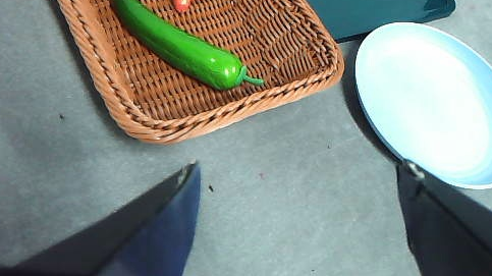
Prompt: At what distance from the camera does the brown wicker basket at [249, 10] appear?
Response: The depth at the brown wicker basket at [249, 10] is 17.5 in.

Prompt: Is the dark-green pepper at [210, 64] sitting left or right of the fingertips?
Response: To bring the tool in line with the dark-green pepper at [210, 64], nudge it left.

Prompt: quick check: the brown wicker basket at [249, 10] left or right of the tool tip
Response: To bring the tool in line with the brown wicker basket at [249, 10], nudge it left.

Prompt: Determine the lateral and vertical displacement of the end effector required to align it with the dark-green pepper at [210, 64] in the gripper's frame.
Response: Aligning the claw with the dark-green pepper at [210, 64] in the gripper's own frame takes 2.8 in to the left and 1.7 in down.

